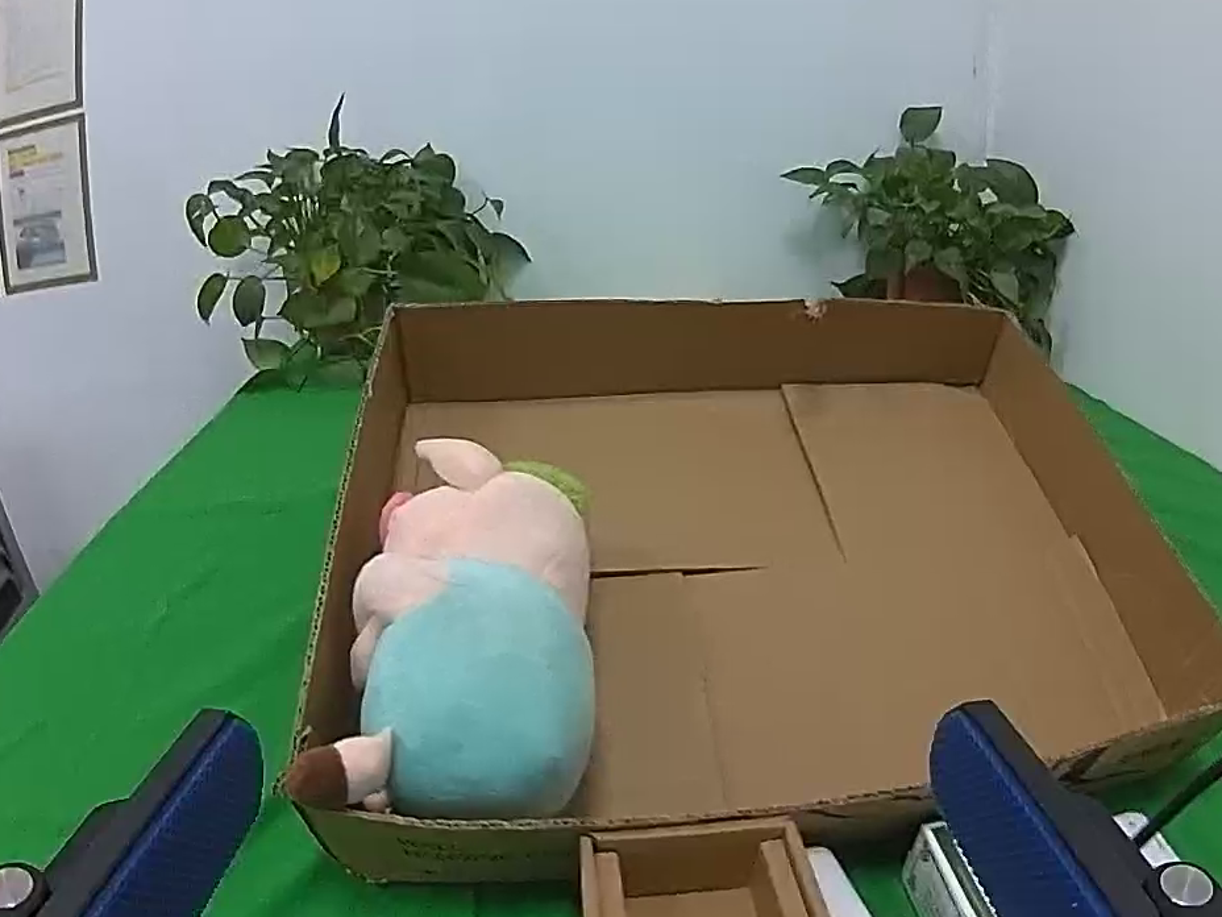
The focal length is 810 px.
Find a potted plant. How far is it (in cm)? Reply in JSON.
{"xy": [947, 228], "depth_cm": 109.3}
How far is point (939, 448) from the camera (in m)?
0.518
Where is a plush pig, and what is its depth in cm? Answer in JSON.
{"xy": [472, 656], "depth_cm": 28.6}
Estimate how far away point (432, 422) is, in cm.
53.3
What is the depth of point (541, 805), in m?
0.284
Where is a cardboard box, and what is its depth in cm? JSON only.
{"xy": [859, 519], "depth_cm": 46.8}
